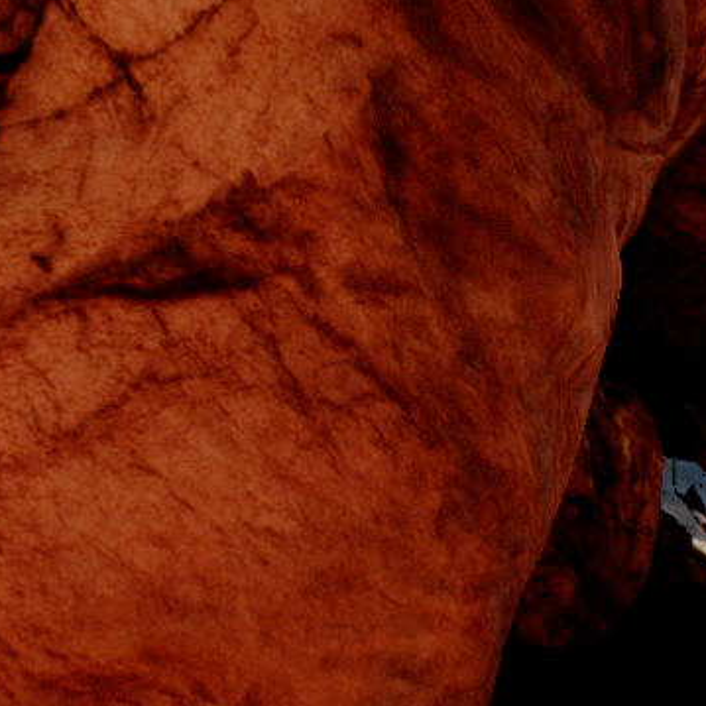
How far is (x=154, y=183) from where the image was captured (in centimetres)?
683

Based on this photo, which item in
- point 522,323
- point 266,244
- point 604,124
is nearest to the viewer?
point 266,244

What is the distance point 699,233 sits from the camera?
17.7 metres

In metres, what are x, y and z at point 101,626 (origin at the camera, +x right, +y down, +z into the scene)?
(-2.44, 2.65, 6.47)

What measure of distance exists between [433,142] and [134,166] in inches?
134

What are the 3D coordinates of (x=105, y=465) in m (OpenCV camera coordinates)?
(-2.39, 1.07, 6.32)

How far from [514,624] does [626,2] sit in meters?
12.3

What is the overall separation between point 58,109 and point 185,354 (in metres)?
3.17

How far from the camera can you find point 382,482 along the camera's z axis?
704 cm

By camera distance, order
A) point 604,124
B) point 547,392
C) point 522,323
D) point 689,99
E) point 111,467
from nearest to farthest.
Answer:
point 111,467 → point 522,323 → point 547,392 → point 604,124 → point 689,99

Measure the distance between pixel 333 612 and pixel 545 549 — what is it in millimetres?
8811

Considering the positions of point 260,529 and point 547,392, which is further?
point 547,392

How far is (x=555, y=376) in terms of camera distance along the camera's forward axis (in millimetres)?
8904

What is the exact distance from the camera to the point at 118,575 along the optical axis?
21.1 ft

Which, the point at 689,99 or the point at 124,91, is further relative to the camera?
the point at 689,99

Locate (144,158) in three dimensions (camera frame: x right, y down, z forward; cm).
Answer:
(-227, -215, 690)

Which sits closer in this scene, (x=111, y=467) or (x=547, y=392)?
(x=111, y=467)

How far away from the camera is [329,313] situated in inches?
273

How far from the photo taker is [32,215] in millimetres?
6611

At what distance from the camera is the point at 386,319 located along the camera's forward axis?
714 cm

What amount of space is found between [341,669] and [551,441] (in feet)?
13.2

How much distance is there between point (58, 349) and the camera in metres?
6.32

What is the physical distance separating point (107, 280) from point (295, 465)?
8.94 ft
